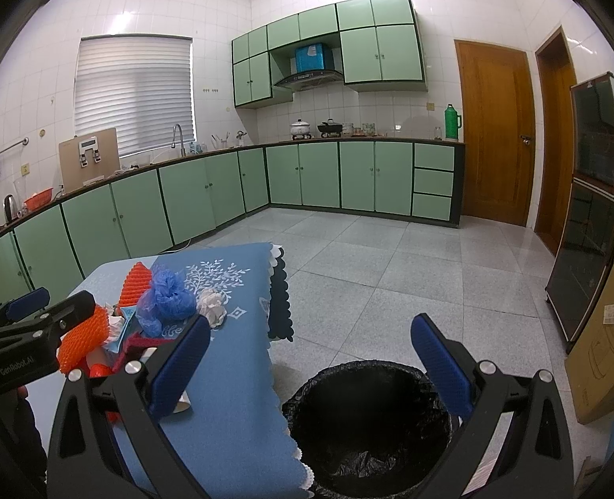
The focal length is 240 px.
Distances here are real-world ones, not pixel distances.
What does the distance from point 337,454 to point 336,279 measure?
3.248 feet

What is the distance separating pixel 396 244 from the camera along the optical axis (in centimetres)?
168.9

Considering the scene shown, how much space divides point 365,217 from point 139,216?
2005 millimetres

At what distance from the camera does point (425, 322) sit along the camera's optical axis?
3.74 inches

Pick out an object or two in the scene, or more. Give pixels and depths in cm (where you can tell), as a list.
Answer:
- black-lined trash bin (370, 426): 48.9 cm
- cardboard box (600, 347)
- dark glass cabinet (588, 212)

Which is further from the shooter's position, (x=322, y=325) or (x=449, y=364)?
(x=322, y=325)

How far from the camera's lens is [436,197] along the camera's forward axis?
6.171 feet

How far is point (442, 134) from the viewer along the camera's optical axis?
1729 mm

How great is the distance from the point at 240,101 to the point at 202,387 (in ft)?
10.54

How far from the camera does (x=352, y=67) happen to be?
71.46 inches

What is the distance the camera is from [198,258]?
0.57m

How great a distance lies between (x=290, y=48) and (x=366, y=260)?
99.47 inches

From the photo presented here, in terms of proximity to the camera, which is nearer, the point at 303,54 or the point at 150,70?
the point at 150,70

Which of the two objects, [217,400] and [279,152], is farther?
[279,152]

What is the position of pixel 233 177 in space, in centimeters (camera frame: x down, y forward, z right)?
(-72.3, 230.8, -74.9)

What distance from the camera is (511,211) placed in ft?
6.22

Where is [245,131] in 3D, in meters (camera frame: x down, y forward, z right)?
(-1.576, 2.924, -0.828)

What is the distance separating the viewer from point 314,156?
2.34 metres
